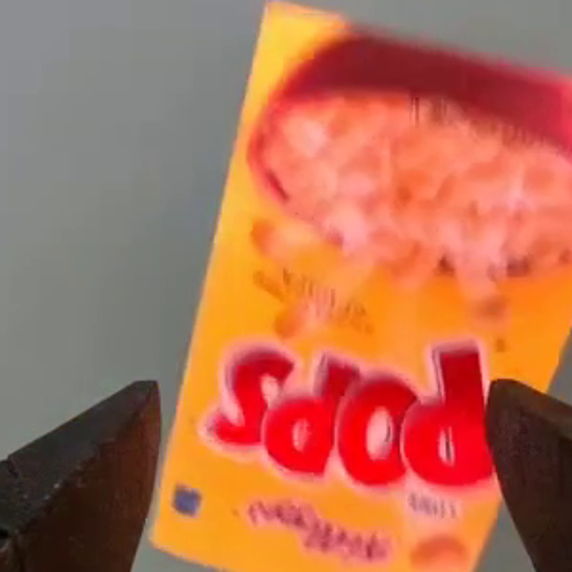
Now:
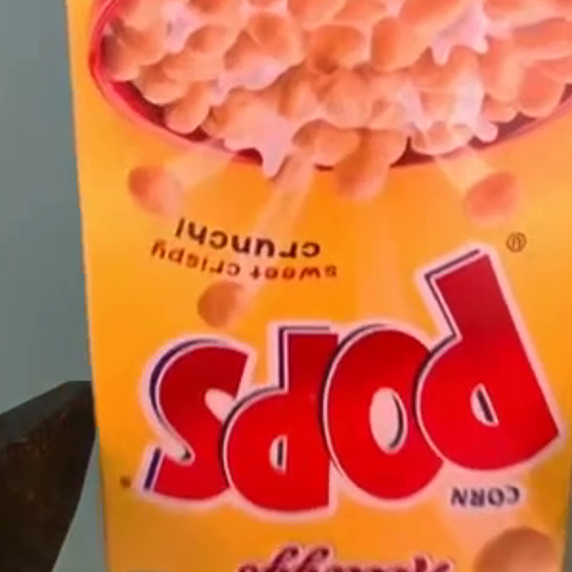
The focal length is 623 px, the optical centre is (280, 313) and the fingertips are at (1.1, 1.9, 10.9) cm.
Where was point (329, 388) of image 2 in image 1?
[345, 403]
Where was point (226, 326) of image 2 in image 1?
[288, 341]
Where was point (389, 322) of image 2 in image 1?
[398, 372]
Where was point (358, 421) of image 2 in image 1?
[359, 432]
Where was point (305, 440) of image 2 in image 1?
[319, 433]
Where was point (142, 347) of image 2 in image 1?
[229, 337]
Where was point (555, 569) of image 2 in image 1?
out of view
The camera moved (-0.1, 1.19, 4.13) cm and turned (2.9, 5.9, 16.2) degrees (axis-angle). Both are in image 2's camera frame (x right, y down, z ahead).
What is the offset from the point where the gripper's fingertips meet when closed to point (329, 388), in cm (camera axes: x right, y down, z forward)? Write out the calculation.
Match in image 1: (345, 403)
Lens distortion: small
With the camera's turn undone = (345, 403) rotated by (-2.9, -5.9, -16.2) degrees = (309, 421)
Disparity in y = 421 − 388 = 33 px
Pixels from centre = 421 − 313 = 108 px
Depth = (focal length × move down − pixels from centre × move ahead) / disparity = (623 × 1.19 − 108 × 4.13) / 33 = (741.37 − 446.04) / 33 = 295.33 / 33 = 8.9 cm
Right of the camera = (x − centre x) × depth / focal length = (329 − 280) × 8.9 / 623 = 0.7 cm
Down from the camera = (y − centre y) × depth / focal length = (388 − 313) × 8.9 / 623 = 1.1 cm
Offset = (right, down, depth) − fingertips = (0.7, 1.1, 8.9) − (1.1, 1.9, 10.9) = (-0.4, -0.8, -2.0) cm
Between the fingers? maybe
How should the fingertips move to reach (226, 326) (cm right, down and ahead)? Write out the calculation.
Match in image 1: (288, 341)
Lens distortion: small
With the camera's turn undone = (288, 341) rotated by (-2.9, -5.9, -16.2) degrees = (236, 378)
Disparity in y = 378 − 326 = 52 px
Pixels from centre = 378 − 313 = 65 px
Depth = (focal length × move down − pixels from centre × move ahead) / disparity = (623 × 1.19 − 65 × 4.13) / 52 = (741.37 − 268.45) / 52 = 472.92 / 52 = 9.1 cm
Right of the camera = (x − centre x) × depth / focal length = (226 − 280) × 9.1 / 623 = -0.8 cm
Down from the camera = (y − centre y) × depth / focal length = (326 − 313) × 9.1 / 623 = 0.2 cm
Offset = (right, down, depth) − fingertips = (-0.8, 0.2, 9.1) − (1.1, 1.9, 10.9) = (-1.9, -1.7, -1.8) cm
Between the fingers? no
